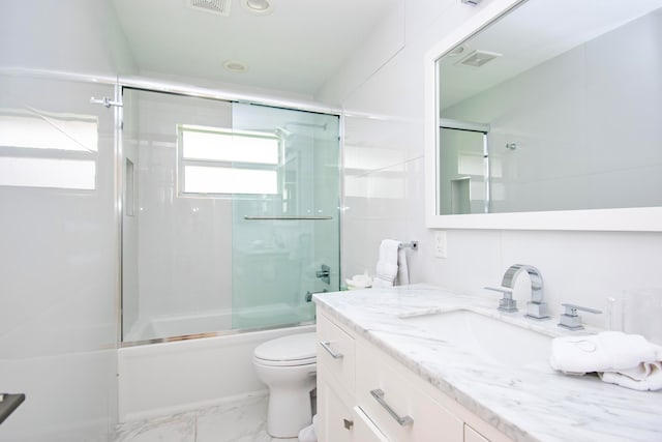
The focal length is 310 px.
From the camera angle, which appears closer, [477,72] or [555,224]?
[555,224]

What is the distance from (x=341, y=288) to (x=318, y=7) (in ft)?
6.15

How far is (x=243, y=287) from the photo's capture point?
2.32 metres

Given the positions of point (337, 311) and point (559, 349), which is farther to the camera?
point (337, 311)

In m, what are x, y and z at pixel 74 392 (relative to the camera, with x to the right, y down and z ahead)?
(-0.97, 0.65, 1.17)

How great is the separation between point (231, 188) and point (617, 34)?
2187mm

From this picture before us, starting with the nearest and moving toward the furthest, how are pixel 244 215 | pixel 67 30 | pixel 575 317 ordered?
pixel 575 317, pixel 67 30, pixel 244 215

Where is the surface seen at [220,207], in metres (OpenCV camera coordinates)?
(-1.00, -0.12, 2.83)

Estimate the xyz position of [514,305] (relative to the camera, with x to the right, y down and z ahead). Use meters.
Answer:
(0.57, 0.26, 0.97)

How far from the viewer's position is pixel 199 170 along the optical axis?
8.84 ft

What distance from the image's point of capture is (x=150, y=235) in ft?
8.53

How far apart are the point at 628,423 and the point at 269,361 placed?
150cm

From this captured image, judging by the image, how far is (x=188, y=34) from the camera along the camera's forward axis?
6.83 feet

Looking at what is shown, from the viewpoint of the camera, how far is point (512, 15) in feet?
3.48

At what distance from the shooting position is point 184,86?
2029mm

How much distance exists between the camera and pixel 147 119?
258 cm

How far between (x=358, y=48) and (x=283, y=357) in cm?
209

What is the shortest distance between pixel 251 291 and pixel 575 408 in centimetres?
209

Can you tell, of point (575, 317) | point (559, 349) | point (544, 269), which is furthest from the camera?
point (544, 269)

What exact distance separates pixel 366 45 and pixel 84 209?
6.22 ft

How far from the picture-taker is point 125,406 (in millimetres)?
1778

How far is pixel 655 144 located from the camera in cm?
71
